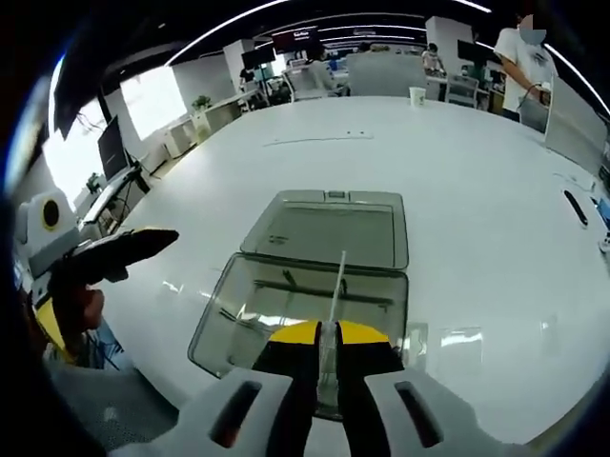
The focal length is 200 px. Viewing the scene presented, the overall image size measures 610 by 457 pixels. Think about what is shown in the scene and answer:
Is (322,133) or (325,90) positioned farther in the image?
(325,90)

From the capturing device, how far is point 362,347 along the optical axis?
76mm

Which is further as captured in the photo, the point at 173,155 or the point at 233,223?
the point at 173,155

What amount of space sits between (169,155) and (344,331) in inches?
201.00

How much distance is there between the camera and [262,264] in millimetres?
192

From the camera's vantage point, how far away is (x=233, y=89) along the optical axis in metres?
4.41

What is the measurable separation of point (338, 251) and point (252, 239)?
0.316 ft

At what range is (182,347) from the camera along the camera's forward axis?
161 mm

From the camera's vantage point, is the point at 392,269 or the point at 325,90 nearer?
the point at 392,269

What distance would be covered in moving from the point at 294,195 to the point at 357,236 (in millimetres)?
114

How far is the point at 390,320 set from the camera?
0.16 metres

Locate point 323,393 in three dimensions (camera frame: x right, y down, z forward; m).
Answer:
(0.002, 0.137, 0.126)

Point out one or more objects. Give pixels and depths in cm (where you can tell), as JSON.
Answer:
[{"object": "clear plastic box", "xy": [286, 310]}, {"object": "white table", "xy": [477, 190], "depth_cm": 25.7}, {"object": "paper cup", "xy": [416, 95], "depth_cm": 59.4}, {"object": "divider", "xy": [337, 281]}]

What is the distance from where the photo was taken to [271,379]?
0.05 m

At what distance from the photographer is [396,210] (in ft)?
0.71

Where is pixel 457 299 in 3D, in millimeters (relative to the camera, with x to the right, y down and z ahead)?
(137, 70, 159)

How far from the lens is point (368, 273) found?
0.16 m

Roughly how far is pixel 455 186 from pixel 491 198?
7.1cm
